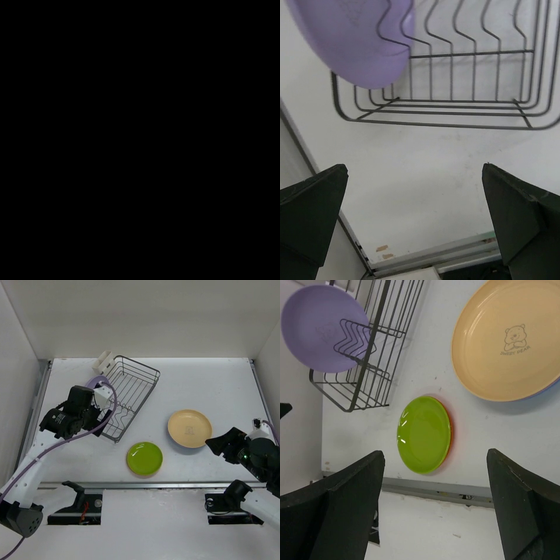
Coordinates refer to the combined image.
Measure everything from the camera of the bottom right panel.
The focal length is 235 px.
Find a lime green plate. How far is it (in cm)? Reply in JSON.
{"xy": [424, 433], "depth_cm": 47.1}
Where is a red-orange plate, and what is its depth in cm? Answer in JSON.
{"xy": [448, 436], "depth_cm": 41.9}
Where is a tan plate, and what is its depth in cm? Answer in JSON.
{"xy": [519, 339], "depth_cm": 33.9}
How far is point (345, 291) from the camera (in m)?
0.590
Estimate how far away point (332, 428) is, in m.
0.753
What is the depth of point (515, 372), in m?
0.338
